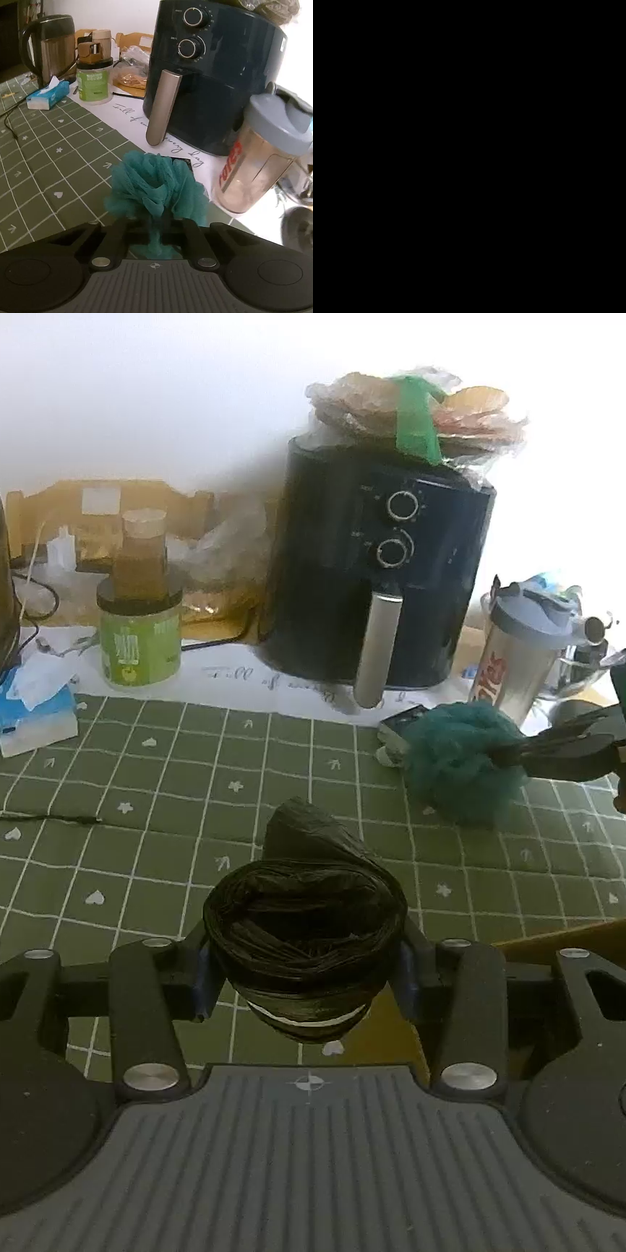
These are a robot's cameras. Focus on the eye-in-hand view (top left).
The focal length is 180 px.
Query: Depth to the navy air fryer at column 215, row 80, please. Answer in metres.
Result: 0.239 metres
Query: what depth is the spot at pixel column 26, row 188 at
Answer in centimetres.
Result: 22.9 centimetres
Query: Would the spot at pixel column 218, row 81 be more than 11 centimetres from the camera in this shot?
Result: yes
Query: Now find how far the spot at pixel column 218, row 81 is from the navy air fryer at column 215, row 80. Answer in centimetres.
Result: 0.6 centimetres
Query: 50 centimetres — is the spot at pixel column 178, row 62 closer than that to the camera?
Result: yes
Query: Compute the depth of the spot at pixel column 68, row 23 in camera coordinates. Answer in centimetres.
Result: 38.7 centimetres
